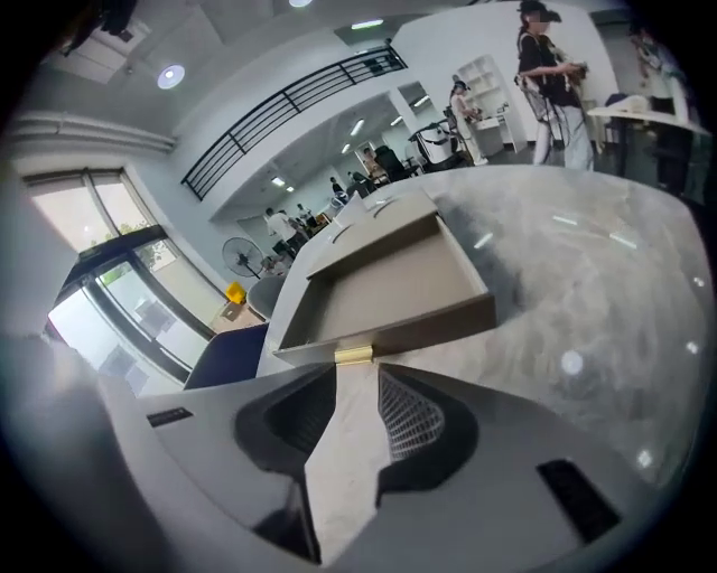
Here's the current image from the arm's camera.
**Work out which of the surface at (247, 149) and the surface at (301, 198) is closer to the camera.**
surface at (247, 149)

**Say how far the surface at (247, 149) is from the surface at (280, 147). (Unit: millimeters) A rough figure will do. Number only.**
828

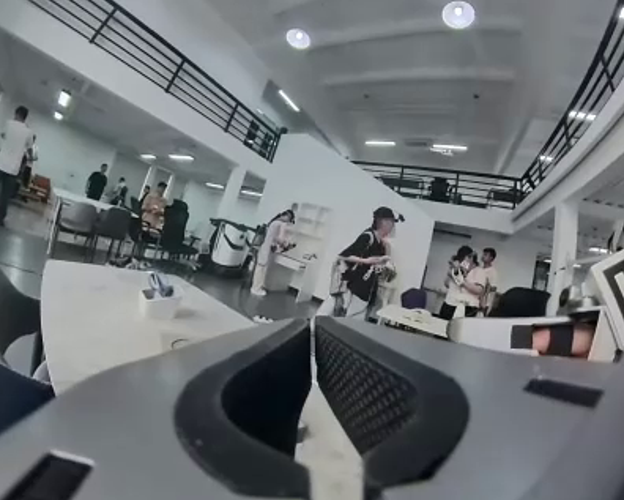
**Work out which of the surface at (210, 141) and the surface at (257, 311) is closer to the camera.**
surface at (257, 311)

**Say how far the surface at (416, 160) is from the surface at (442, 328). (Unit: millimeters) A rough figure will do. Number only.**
8671

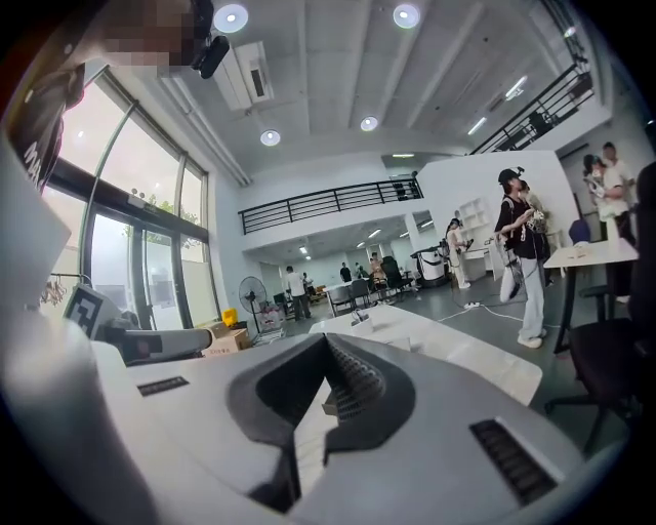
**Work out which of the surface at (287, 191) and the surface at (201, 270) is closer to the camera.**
surface at (201, 270)

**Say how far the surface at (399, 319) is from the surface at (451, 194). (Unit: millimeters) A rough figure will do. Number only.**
4238

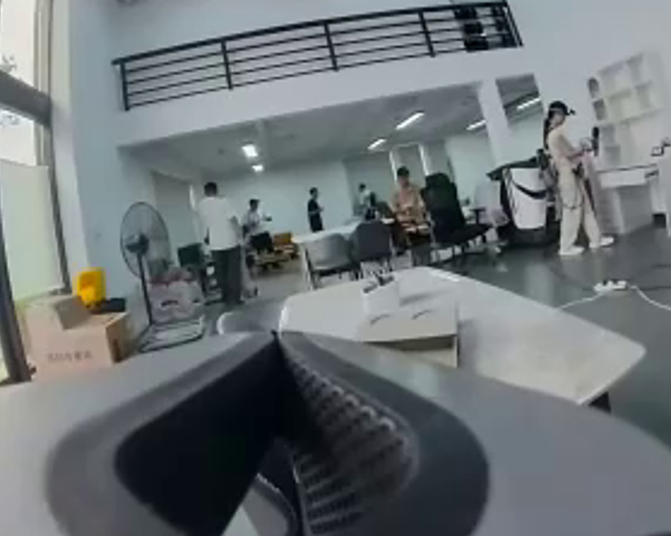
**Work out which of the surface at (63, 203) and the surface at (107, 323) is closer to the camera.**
surface at (107, 323)

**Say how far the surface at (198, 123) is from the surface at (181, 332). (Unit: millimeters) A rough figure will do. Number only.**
2644

